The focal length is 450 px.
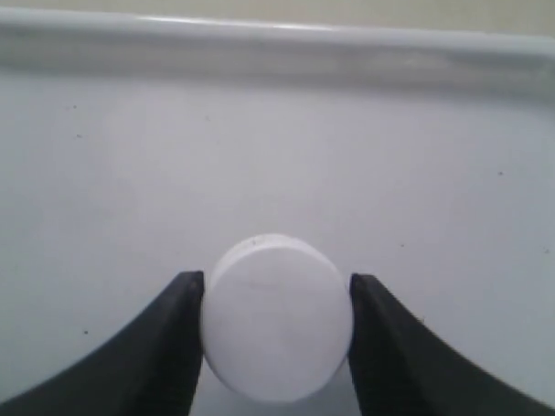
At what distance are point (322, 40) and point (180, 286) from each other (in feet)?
0.344

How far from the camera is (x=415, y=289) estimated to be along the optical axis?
158 mm

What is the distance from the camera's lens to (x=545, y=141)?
0.156 m

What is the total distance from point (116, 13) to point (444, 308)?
16.2 cm

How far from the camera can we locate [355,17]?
0.533 feet

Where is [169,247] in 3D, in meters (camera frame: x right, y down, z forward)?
(-0.040, 0.014, 0.167)

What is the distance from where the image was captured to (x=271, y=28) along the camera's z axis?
164mm

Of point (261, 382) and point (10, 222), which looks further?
point (10, 222)

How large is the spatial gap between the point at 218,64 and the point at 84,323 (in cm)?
10.8

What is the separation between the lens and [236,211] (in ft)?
0.540

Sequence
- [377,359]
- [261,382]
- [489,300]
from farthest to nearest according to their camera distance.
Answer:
[489,300] > [377,359] > [261,382]

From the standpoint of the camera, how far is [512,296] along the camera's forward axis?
155 millimetres

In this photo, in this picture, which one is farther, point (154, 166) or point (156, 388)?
point (154, 166)

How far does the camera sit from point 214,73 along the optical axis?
16.8 cm

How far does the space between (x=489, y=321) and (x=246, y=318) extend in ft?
0.326

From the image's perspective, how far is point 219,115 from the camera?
0.167 metres

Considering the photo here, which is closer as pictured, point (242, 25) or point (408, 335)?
point (408, 335)

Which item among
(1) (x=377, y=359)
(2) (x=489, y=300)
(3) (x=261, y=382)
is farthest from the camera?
(2) (x=489, y=300)

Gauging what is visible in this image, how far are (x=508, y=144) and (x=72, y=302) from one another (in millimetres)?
166

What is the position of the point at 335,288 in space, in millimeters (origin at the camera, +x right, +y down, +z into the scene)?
(13, 18, 103)

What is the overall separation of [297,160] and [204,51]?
5.4 centimetres

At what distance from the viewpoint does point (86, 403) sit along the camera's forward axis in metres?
0.064

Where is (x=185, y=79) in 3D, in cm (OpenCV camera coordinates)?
(-3.5, -4.9, 16.9)
